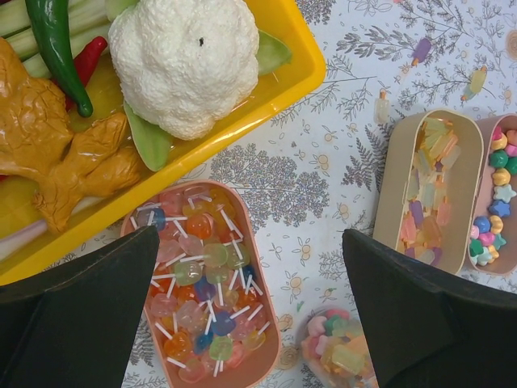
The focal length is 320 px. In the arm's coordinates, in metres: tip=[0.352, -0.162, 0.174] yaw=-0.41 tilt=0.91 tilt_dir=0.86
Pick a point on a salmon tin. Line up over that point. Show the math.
Salmon tin: at (272, 319)
Where the gripper would land: (195, 214)
Error right in the picture ~ 0.066 m
Error up in the picture ~ -0.094 m
Picture right, in the arm's axes = (cos(yaw), sin(yaw)) = (cos(-0.41), sin(-0.41)) = (0.917, -0.399)
Picture up, in the arm's axes = (-sin(yaw), cos(yaw)) = (0.399, 0.917)
Move = error right * picture right + error up * picture up = 0.066 * (0.917, -0.399) + (-0.094) * (0.399, 0.917) = (0.023, -0.113) m
Target = tip + move = (0.352, -0.162) + (0.023, -0.113) = (0.375, -0.275) m
Length of the move = sqrt(0.023**2 + (-0.113)**2) = 0.115 m
Already lined up (within 0.02 m)? 0.115 >= 0.02, so no
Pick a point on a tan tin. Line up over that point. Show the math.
Tan tin: at (396, 186)
Where the gripper would land: (195, 214)
Error right in the picture ~ 0.207 m
Error up in the picture ~ 0.027 m
Picture right, in the arm's axes = (cos(yaw), sin(yaw)) = (cos(-0.41), sin(-0.41)) = (0.917, -0.399)
Picture up, in the arm's axes = (-sin(yaw), cos(yaw)) = (0.399, 0.917)
Move = error right * picture right + error up * picture up = 0.207 * (0.917, -0.399) + 0.027 * (0.399, 0.917) = (0.201, -0.058) m
Target = tip + move = (0.352, -0.162) + (0.201, -0.058) = (0.553, -0.220) m
Length of the move = sqrt(0.201**2 + (-0.058)**2) = 0.209 m
Already lined up (within 0.02 m)? 0.209 >= 0.02, so no
